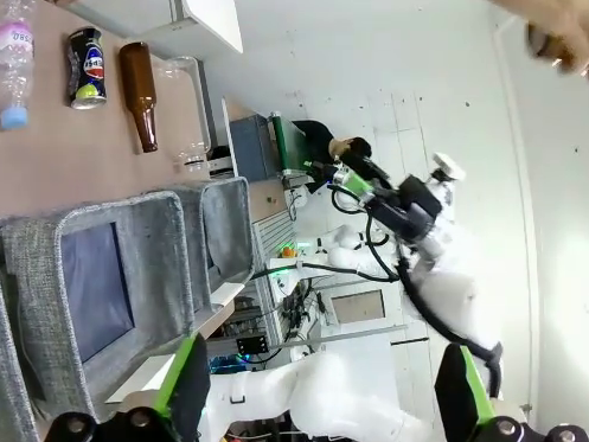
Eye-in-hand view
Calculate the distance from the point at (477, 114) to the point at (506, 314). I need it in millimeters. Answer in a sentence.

The direct distance between the point at (477, 114) and the point at (506, 314) works out to 1362 mm.

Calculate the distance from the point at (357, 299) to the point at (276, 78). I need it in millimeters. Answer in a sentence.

The direct distance between the point at (357, 299) and the point at (276, 78) works out to 1581 mm.

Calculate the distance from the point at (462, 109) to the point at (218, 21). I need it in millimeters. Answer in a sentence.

The direct distance between the point at (462, 109) and the point at (218, 21) works out to 1835 mm.

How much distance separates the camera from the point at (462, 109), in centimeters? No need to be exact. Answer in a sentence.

Along the camera's viewing axis, the point at (462, 109) is 259 cm out.

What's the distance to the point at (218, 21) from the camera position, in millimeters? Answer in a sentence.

The camera sees the point at (218, 21) at a depth of 1342 mm.

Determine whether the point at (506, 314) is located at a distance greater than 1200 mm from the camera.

Yes.

